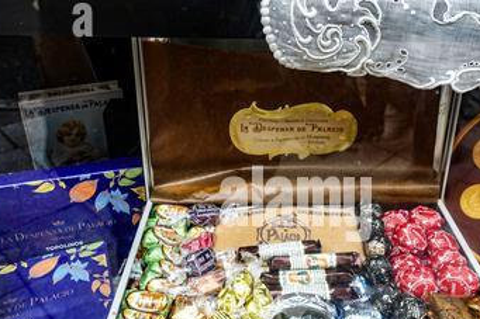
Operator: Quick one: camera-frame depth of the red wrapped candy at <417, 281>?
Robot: 74.4 cm.
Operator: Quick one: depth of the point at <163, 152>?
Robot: 81.3 cm.
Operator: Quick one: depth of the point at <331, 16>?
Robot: 52.2 cm.
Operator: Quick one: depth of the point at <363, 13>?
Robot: 52.0 cm.
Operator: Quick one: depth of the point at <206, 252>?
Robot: 76.9 cm.
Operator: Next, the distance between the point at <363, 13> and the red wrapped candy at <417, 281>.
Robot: 31.2 cm.
